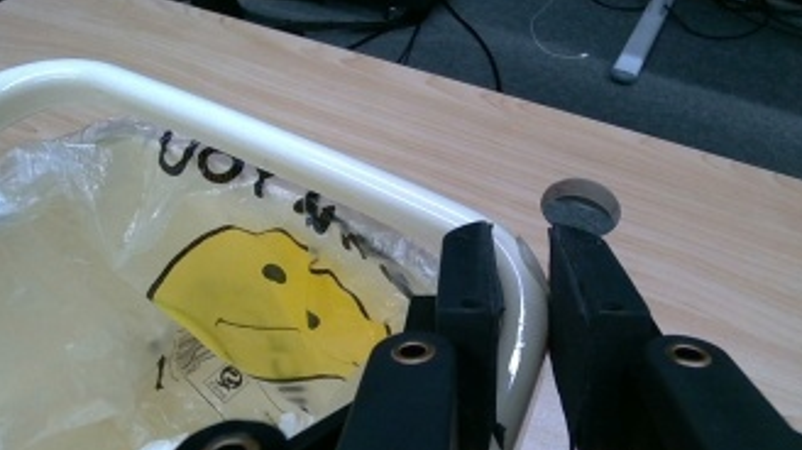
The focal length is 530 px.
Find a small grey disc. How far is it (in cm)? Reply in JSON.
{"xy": [580, 204], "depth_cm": 34.1}
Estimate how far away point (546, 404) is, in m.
0.259
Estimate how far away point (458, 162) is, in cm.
36.1
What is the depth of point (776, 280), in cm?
30.6
